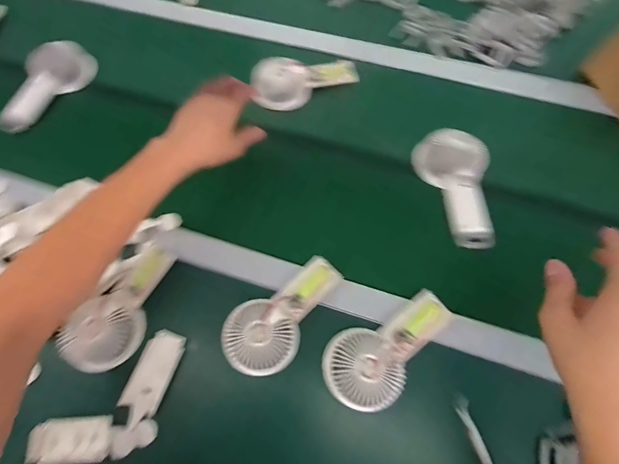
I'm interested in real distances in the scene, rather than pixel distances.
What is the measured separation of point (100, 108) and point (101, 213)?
57.4 cm

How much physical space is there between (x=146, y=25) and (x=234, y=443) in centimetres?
86.7

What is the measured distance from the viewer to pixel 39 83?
55.9cm

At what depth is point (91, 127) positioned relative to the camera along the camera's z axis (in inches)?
30.09

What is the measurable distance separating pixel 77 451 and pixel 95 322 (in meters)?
0.14

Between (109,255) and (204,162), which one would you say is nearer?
(109,255)

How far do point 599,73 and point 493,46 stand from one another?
0.17 meters

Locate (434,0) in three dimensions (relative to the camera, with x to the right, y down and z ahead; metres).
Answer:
(0.246, -0.462, 0.699)

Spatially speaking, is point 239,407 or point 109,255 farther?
point 239,407

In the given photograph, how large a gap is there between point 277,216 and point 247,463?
0.39 m

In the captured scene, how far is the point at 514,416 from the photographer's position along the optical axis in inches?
21.86

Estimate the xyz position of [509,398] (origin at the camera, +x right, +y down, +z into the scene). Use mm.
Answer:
(297, 250, 566)

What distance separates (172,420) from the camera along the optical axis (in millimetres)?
528

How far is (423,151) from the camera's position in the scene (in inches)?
21.23

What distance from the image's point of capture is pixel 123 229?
14.07 inches

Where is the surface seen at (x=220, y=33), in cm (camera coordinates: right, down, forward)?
(-16.0, -35.1, 58.9)

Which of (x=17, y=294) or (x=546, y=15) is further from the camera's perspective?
(x=546, y=15)

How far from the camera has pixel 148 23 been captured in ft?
2.46

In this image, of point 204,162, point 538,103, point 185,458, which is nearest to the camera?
point 204,162

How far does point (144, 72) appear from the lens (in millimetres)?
818

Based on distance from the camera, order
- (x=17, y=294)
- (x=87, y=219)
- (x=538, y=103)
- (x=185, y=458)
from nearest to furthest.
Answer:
(x=17, y=294), (x=87, y=219), (x=185, y=458), (x=538, y=103)

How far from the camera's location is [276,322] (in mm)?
414

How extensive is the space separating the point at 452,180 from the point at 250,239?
327 millimetres
